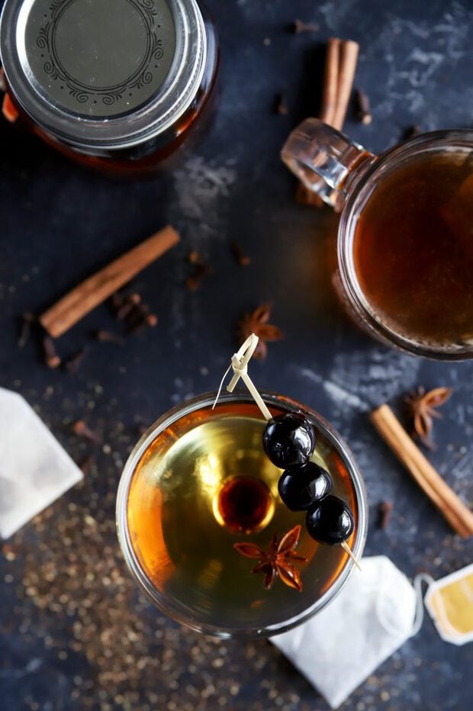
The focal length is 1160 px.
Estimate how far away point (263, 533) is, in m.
0.47
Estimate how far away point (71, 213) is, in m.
0.54
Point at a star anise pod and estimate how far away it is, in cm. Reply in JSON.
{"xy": [276, 558], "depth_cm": 45.6}
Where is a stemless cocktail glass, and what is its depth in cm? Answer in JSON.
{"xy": [224, 509], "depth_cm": 48.0}
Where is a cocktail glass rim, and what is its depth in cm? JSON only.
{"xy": [178, 606], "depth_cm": 46.5}
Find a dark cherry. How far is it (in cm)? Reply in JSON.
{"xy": [289, 440], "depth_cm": 42.6}
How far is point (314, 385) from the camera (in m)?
0.54
